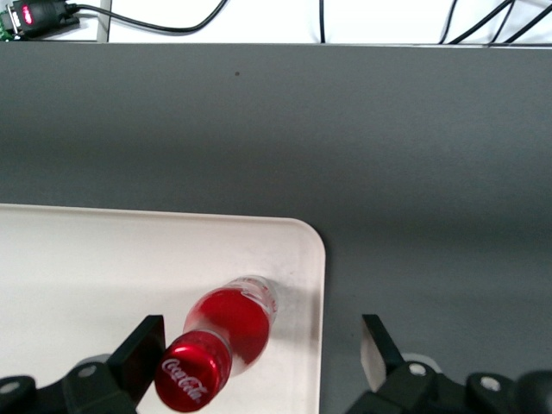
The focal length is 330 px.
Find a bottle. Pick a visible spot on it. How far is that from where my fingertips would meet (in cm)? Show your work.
Where the fingertips would meet: pixel (259, 321), depth ≈ 15.5 cm
Bottle: pixel (222, 340), depth ≈ 14.2 cm
Ahead = object depth - fingertip depth = 14.2 - 15.5 = -1.3 cm
Right of the fingertips ≈ -1.5 cm
Down from the fingertips ≈ 0.4 cm
Distance = √(ahead² + right² + down²) = √((-1.3)² + (-1.5)² + 0.4²) = 2.0 cm
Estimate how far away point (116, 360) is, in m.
0.107
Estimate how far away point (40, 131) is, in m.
0.345
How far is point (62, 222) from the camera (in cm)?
33.2
